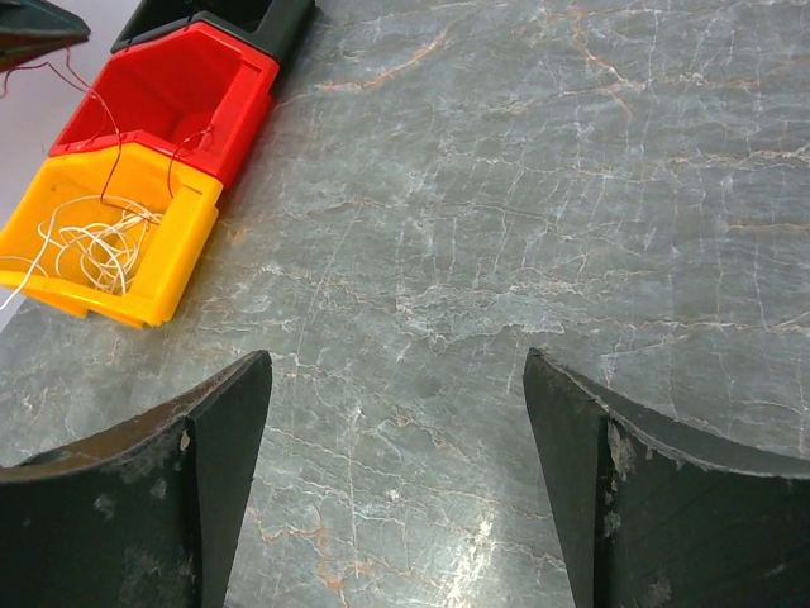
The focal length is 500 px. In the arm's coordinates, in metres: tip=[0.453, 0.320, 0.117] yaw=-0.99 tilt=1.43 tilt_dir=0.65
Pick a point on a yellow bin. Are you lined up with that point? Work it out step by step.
Yellow bin: at (172, 243)
Where the gripper would land, going straight down: (491, 443)
Error right in the picture ~ -0.209 m
Error up in the picture ~ 0.159 m
Picture right, in the arm's axes = (cos(yaw), sin(yaw)) = (cos(-0.99), sin(-0.99)) = (0.549, -0.836)
Picture up, in the arm's axes = (-sin(yaw), cos(yaw)) = (0.836, 0.549)
Move = error right * picture right + error up * picture up = -0.209 * (0.549, -0.836) + 0.159 * (0.836, 0.549) = (0.018, 0.262) m
Target = tip + move = (0.453, 0.320) + (0.018, 0.262) = (0.471, 0.582) m
Length of the move = sqrt(0.018**2 + 0.262**2) = 0.263 m
Lined up (within 0.02 m)? 0.263 >= 0.02, so no
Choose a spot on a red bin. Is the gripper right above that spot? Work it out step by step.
Red bin: at (184, 94)
Where the gripper would land, going straight down: (491, 443)
Error right in the picture ~ -0.260 m
Error up in the picture ~ 0.358 m
Picture right, in the arm's axes = (cos(yaw), sin(yaw)) = (cos(-0.99), sin(-0.99)) = (0.549, -0.836)
Picture up, in the arm's axes = (-sin(yaw), cos(yaw)) = (0.836, 0.549)
Move = error right * picture right + error up * picture up = -0.260 * (0.549, -0.836) + 0.358 * (0.836, 0.549) = (0.157, 0.414) m
Target = tip + move = (0.453, 0.320) + (0.157, 0.414) = (0.610, 0.734) m
Length of the move = sqrt(0.157**2 + 0.414**2) = 0.443 m
Lined up (within 0.02 m)? 0.443 >= 0.02, so no
